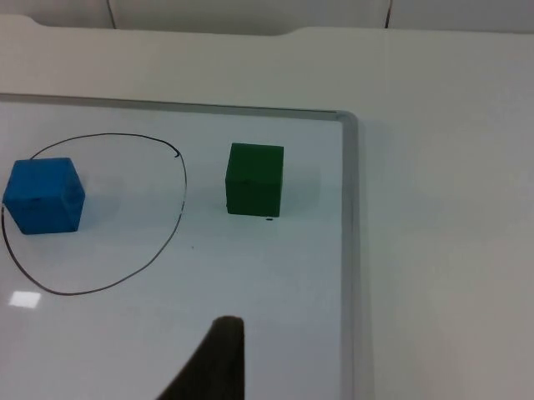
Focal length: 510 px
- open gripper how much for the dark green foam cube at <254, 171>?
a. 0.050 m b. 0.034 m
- a
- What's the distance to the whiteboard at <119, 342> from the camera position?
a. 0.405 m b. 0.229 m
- a
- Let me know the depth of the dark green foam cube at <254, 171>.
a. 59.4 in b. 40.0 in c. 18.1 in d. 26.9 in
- c
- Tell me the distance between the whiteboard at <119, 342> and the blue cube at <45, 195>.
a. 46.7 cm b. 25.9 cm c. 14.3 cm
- c
